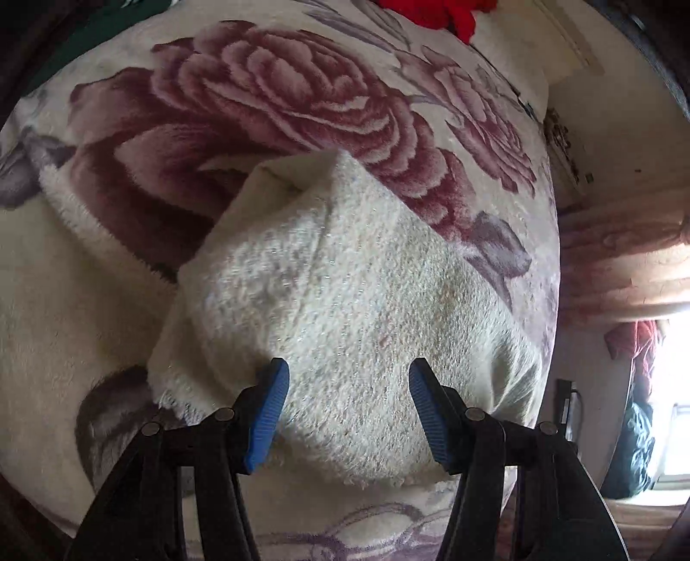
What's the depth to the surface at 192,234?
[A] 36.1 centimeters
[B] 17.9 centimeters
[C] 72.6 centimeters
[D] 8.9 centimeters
B
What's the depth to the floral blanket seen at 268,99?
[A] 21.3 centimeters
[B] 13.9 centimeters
A
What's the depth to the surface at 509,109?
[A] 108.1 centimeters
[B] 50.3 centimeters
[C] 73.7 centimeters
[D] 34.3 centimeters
B
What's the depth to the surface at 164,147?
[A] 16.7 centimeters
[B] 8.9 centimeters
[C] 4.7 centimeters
A
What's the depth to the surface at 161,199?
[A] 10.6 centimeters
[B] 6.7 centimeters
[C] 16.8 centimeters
C
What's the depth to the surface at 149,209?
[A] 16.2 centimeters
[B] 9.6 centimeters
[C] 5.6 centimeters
A
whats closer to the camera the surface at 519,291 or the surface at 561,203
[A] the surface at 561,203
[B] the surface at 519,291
B
